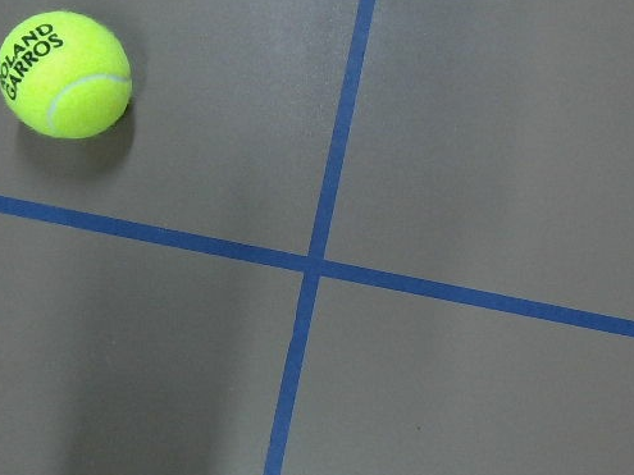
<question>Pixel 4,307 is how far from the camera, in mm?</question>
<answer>351 mm.</answer>
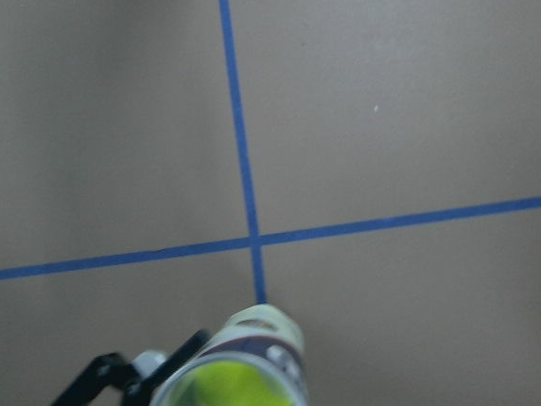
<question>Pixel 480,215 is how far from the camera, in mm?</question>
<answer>409 mm.</answer>
